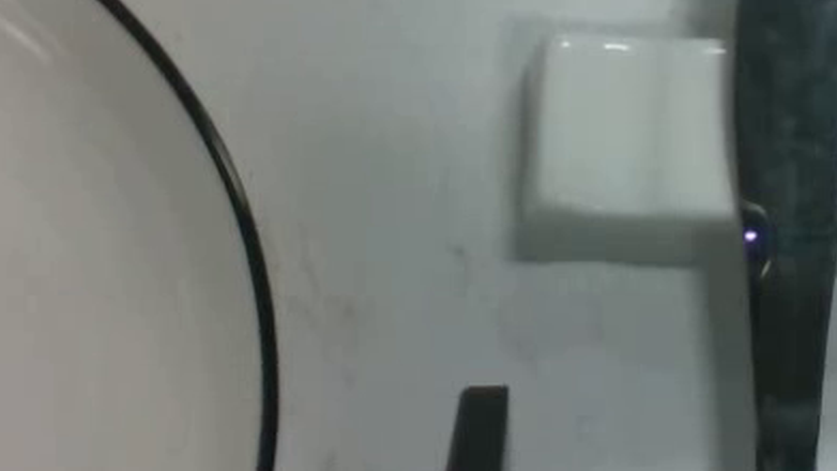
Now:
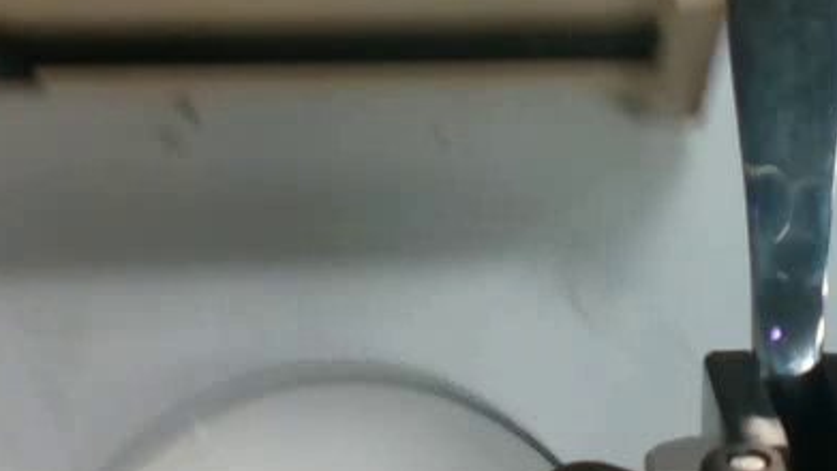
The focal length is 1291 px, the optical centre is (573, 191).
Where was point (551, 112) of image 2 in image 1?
out of view
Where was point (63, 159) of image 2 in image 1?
out of view
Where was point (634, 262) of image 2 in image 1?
out of view
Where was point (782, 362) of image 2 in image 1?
moved
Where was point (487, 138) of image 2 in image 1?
out of view
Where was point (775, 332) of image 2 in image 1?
moved
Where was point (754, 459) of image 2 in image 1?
moved
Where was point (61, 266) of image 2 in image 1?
out of view
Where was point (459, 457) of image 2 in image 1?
[26, 59]
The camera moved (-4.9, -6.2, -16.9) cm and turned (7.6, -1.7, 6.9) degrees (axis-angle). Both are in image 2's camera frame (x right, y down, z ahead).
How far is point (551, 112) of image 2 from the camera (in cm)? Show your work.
Same point in image 1: out of view, so can't triangulate
Depth by eye ≈ 42.5 cm
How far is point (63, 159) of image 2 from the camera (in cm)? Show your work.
Same point in image 1: out of view, so can't triangulate
Depth by eye ≈ 42.2 cm
